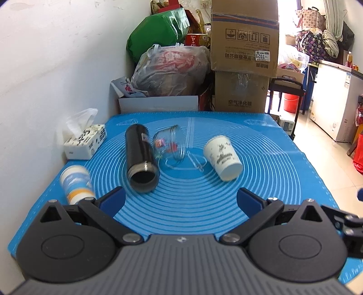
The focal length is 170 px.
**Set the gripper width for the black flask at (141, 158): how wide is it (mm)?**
57 millimeters

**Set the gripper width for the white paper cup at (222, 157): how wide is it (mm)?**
56 millimeters

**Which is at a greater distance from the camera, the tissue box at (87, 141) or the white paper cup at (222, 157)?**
The tissue box

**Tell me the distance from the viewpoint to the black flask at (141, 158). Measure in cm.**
31.1 centimeters

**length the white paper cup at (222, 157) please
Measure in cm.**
9.7 centimeters

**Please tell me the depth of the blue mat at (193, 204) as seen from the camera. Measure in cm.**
29.1 centimeters

